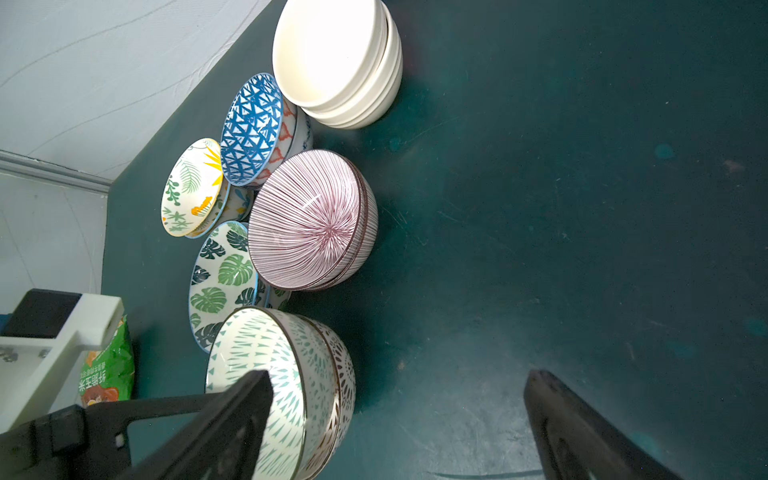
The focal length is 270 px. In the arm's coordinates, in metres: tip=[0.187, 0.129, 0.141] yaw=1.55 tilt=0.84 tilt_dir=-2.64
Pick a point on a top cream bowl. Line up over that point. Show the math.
Top cream bowl: pixel (326, 47)
Where the gripper would land: (473, 344)
Gap right in the image ≈ -0.111 m
Gap up in the image ≈ 0.261 m
Image right, in the arm's axes = (cos(yaw), sin(yaw)) = (cos(1.55), sin(1.55)) = (0.021, 1.000)
Image up, in the arm's axes = (-sin(yaw), cos(yaw)) = (-1.000, 0.021)
Move = gap right × image right + gap up × image up = -0.111 × (0.021, 1.000) + 0.261 × (-1.000, 0.021) = (-0.263, -0.106) m
Goal = tip + move = (0.187, 0.129) + (-0.263, -0.106) = (-0.076, 0.023) m
Length of the move = √((-0.263)² + (-0.106)²) = 0.284 m
Lined up before the move (within 0.02 m)? 0.284 ≥ 0.02, so no
